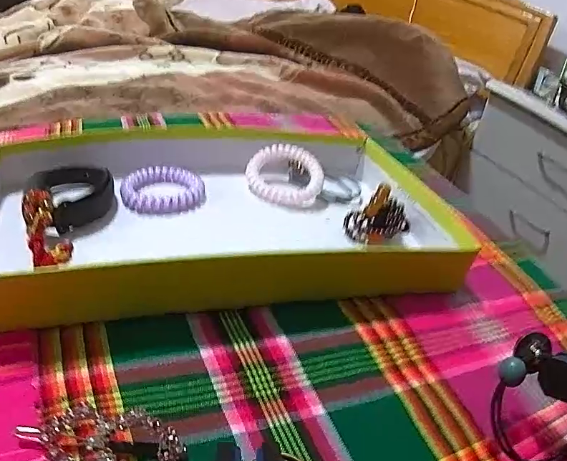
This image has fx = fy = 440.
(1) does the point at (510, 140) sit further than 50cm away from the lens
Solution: yes
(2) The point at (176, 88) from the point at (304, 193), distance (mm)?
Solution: 492mm
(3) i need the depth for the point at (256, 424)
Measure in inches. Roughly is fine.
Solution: 6in
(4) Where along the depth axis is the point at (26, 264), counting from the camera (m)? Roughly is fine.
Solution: 0.20m
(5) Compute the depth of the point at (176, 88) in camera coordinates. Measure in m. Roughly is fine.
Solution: 0.69m
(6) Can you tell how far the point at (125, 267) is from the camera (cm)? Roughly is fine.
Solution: 17cm
